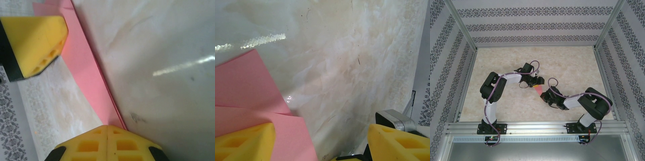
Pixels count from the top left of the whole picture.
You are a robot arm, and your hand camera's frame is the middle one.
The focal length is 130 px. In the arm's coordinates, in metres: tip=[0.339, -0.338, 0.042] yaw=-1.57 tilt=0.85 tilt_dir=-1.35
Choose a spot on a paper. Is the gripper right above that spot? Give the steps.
Paper: pixel (252, 94)
Spot straight below the gripper: (298, 116)
Gap right in the image: about -0.032 m
Gap up in the image: about 0.030 m
Image right, in the arm's axes = (cos(yaw), sin(yaw)) = (cos(-1.57), sin(-1.57)) = (0.001, -1.000)
Image up, in the arm's axes = (-sin(yaw), cos(yaw)) = (1.000, 0.001)
Move = gap right * image right + gap up * image up = -0.032 * (0.001, -1.000) + 0.030 * (1.000, 0.001) = (0.030, 0.032) m
Target = tip + move = (0.339, -0.338) + (0.030, 0.032) = (0.369, -0.306) m
Length of the move = sqrt(0.030^2 + 0.032^2) = 0.044 m
Lined up (within 0.02 m)? 0.044 >= 0.02, so no
